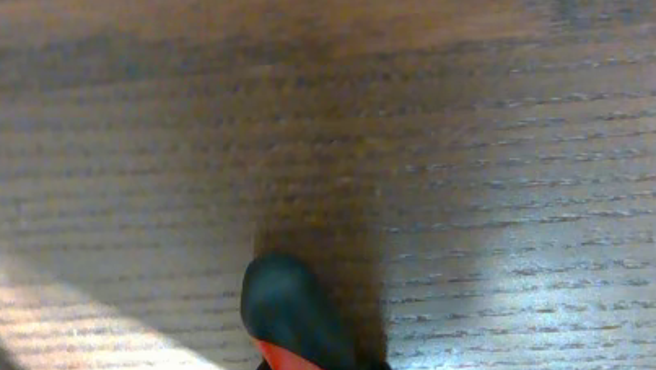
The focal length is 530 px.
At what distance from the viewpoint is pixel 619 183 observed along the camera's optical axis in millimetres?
78

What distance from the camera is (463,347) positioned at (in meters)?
0.094

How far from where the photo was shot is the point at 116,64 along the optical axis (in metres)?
0.072

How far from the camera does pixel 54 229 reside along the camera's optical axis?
8.4cm

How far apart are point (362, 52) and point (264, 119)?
0.016 meters

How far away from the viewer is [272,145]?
76mm

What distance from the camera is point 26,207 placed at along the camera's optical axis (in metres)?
0.082

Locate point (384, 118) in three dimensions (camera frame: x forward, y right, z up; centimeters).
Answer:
(7.4, 0.8, 0.9)

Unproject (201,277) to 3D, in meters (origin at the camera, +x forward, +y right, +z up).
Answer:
(0.088, -0.021, -0.015)

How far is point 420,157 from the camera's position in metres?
0.077

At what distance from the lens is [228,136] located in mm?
76

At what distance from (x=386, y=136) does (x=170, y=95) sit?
0.100 ft

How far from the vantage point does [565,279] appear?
0.087 meters

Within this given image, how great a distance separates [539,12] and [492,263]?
3.9 centimetres

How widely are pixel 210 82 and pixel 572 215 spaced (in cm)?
5.8

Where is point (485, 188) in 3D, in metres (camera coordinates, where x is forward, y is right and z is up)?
(0.079, 0.024, -0.001)

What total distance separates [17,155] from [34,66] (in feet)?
0.048
